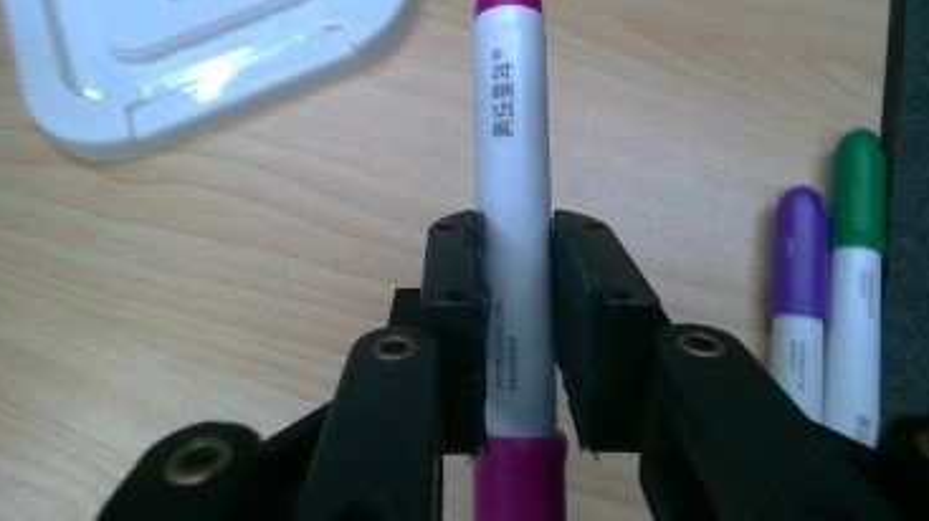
Input: Would it be wrong to say the green cap @ column 859, row 170 is in the right half of the picture?
Output: No
Input: Sweeping your gaze up the frame from its lower edge, which would you notice first, the purple cap @ column 801, row 256 or the magenta cap @ column 520, row 466?
Output: The magenta cap
Input: If someone pokes the right side of the green cap @ column 859, row 170 from the camera's perspective, does it slide farther or closer with respect to the magenta cap @ column 520, row 466?
Output: Closer
Input: If a banner gradually covered the image from the bottom up, which of the green cap @ column 859, row 170 or the purple cap @ column 801, row 256 would be hidden first?
Output: The purple cap
Input: If you crop this photo from the top edge downward, is the magenta cap @ column 520, row 466 the last of the two to be cut away, compared with the green cap @ column 859, row 170?
Output: Yes
Input: On a mirror-reversed display of this view, which side of the magenta cap @ column 520, row 466 would the purple cap @ column 801, row 256 show up on, left or right?
Output: Left
